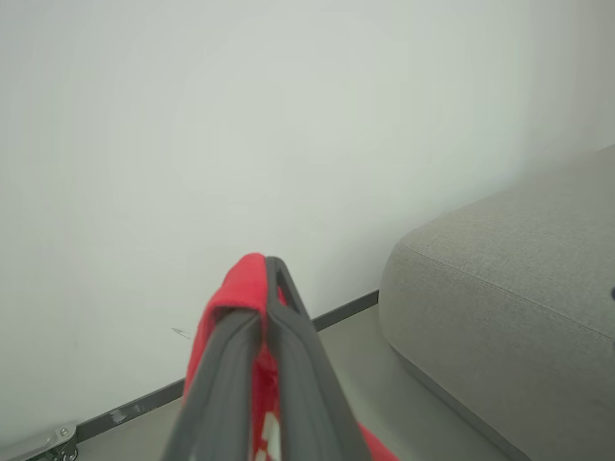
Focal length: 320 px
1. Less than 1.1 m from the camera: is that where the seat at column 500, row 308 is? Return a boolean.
True
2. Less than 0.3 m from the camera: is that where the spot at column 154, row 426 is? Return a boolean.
False
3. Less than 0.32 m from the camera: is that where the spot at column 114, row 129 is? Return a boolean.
False
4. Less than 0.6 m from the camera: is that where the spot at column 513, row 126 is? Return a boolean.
False
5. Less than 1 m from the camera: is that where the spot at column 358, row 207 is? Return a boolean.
True
